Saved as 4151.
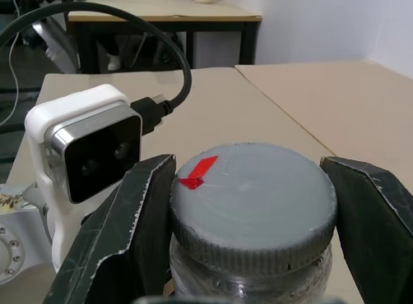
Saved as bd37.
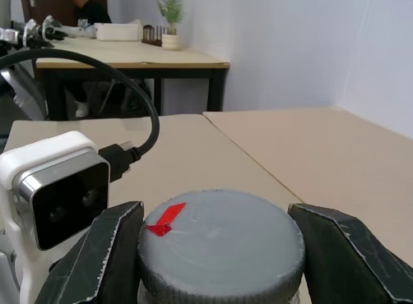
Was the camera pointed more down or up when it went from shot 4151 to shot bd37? up
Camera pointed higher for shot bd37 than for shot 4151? yes
